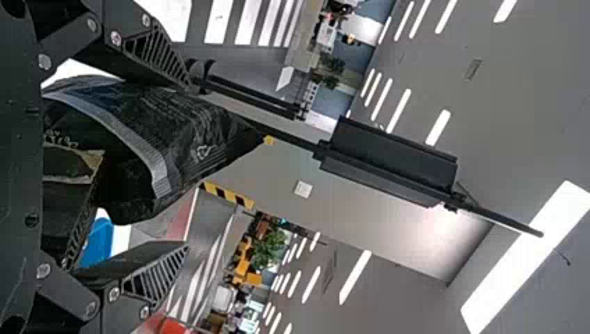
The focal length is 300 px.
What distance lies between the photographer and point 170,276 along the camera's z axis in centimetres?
18.2

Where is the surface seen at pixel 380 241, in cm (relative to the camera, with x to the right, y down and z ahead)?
(76.0, 67.7, 268.6)

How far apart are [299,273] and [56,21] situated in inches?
332.46

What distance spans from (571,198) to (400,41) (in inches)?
312.01

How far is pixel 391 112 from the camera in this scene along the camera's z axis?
23.000 feet

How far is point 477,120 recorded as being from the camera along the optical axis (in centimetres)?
327.6

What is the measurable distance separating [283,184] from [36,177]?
8.396 feet

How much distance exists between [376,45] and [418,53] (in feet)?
13.289

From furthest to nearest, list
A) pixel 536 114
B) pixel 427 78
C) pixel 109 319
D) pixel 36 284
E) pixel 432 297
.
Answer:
pixel 427 78 > pixel 432 297 > pixel 536 114 > pixel 109 319 > pixel 36 284

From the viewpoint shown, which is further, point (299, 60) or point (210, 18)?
point (299, 60)

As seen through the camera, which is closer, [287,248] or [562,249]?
[562,249]

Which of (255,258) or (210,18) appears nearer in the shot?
(210,18)

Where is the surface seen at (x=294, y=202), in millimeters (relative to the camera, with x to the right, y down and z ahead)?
(-11, 327, 2691)

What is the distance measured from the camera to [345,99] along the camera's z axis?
10952 mm

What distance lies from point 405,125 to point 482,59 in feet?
6.818

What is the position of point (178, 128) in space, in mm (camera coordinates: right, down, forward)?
(-72, -23, 186)

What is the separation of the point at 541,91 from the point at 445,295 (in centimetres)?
191.9

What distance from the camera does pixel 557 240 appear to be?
5.983ft

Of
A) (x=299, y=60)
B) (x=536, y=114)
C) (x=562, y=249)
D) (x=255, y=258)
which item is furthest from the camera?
(x=255, y=258)

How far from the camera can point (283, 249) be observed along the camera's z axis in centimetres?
867.0

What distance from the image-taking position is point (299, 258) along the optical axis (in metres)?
8.390

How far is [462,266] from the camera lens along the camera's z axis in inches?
101.99

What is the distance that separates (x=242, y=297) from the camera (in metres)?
8.702
